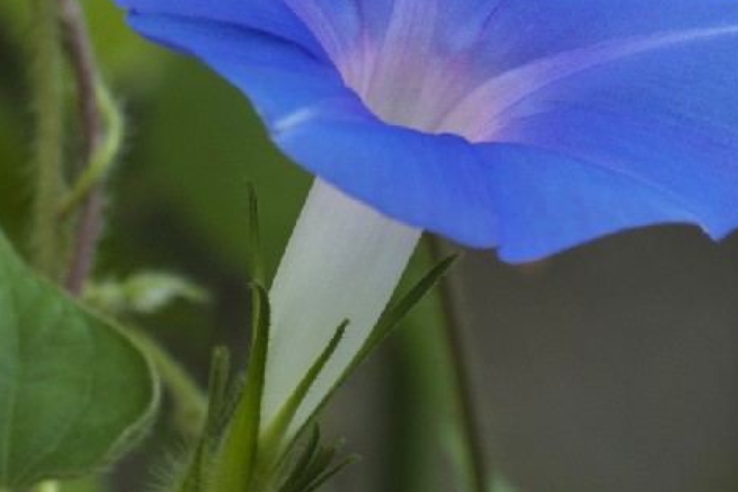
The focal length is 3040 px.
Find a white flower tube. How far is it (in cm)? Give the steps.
Pixel: (328, 293)
Endpoints: (281, 439), (362, 206)
Size in pixels = √((362 − 281)² + (439 − 206)²) = 247 px
Real size ≈ 1.7 cm
Depth = focal length × real size ÷ size in pixels = 3040 × 1.7 ÷ 247 = 20.9 cm
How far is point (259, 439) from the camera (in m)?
0.202
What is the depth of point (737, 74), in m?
0.207
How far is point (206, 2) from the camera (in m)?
0.194
